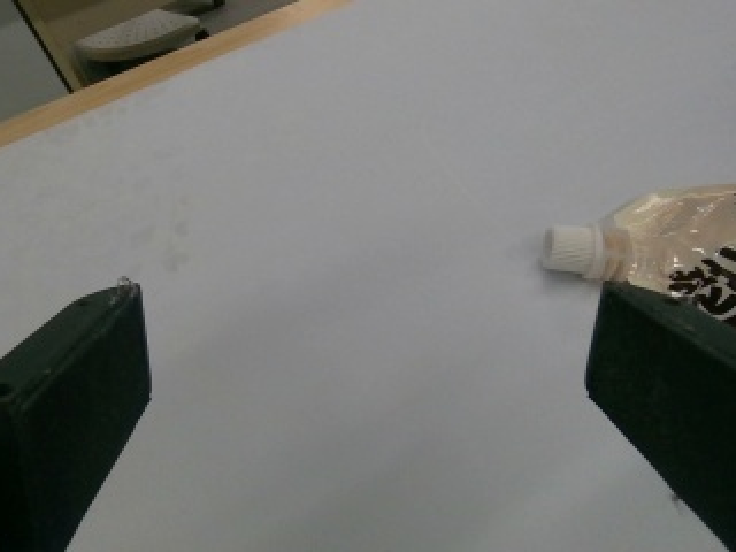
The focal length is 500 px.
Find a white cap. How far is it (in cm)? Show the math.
Position in the image: (576, 242)
Endpoints: (572, 226), (572, 270)
Size in pixels = 270 - 226 = 44 px
Real size ≈ 1.6 cm
Distance from the camera = focal length · real size / size in pixels = 500 · 1.6 / 44 = 18.2 cm
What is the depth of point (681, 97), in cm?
24.6
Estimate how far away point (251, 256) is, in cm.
23.2
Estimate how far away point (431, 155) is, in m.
0.254
